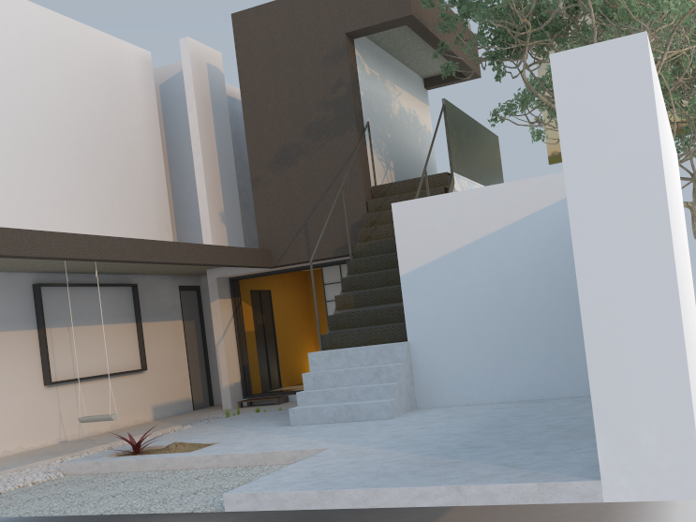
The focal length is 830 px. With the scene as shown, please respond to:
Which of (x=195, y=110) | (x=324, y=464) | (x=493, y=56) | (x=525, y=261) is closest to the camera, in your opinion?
(x=324, y=464)

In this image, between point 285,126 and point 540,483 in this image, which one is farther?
point 285,126

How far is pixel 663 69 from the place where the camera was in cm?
1503

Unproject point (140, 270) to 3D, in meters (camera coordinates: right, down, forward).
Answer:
(-2.94, 0.14, 11.78)

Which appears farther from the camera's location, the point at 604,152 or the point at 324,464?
the point at 324,464

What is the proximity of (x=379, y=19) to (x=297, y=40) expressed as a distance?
126 cm

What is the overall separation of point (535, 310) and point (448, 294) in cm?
93

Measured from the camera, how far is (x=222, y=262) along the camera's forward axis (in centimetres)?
1089

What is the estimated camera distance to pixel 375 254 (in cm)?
1064

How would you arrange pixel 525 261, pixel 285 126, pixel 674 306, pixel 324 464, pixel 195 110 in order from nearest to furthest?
pixel 674 306 → pixel 324 464 → pixel 525 261 → pixel 285 126 → pixel 195 110

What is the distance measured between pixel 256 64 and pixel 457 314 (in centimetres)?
550

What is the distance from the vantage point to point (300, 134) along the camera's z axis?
39.2ft

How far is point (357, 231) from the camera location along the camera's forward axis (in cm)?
1153

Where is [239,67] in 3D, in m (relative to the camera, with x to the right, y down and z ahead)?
(-1.59, -2.81, 12.37)

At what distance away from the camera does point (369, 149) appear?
11939 mm

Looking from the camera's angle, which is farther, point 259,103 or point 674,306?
point 259,103

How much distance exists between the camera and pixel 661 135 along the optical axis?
4.50 m

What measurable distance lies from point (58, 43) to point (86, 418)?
549 cm

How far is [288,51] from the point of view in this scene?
12.0 m

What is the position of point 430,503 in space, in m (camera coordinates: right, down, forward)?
(0.47, 1.38, 4.60)

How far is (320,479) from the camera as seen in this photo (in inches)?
207

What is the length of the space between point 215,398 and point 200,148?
4100 mm

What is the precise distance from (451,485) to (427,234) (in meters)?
4.60
